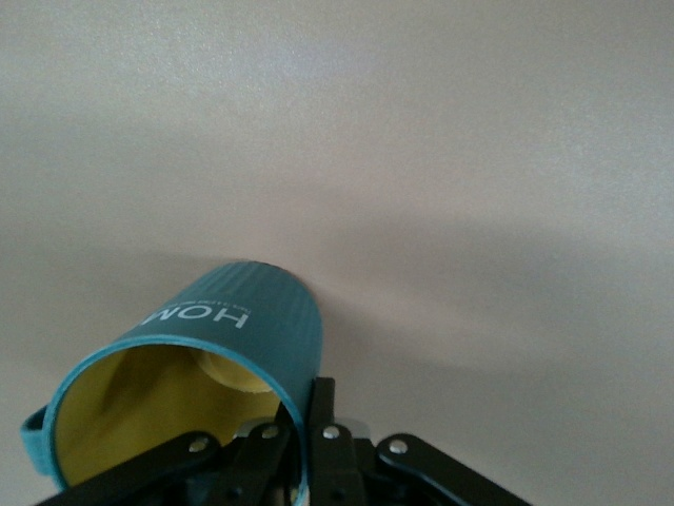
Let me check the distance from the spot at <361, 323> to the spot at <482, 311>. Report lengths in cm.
6.2 cm
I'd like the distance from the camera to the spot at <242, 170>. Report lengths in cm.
The spot at <242, 170> sits about 19.9 cm away.
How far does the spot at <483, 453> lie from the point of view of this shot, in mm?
It's roughly 228 mm from the lens.
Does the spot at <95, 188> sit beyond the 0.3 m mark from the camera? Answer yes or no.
no
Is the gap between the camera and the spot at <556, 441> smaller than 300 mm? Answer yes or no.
yes
